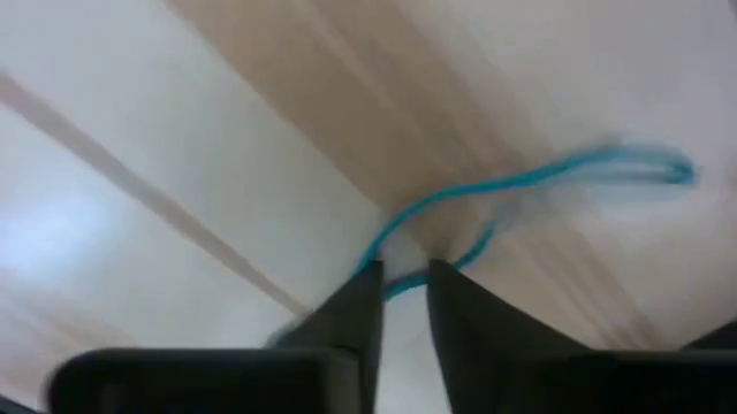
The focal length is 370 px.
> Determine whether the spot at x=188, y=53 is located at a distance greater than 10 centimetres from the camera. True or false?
false
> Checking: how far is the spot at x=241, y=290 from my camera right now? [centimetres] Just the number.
11.3
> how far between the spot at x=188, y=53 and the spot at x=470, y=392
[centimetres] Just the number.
9.4
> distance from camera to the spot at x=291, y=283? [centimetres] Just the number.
11.3
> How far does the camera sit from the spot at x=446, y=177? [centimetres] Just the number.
10.0
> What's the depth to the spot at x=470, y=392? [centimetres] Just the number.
7.5
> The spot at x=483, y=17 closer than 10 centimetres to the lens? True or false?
true
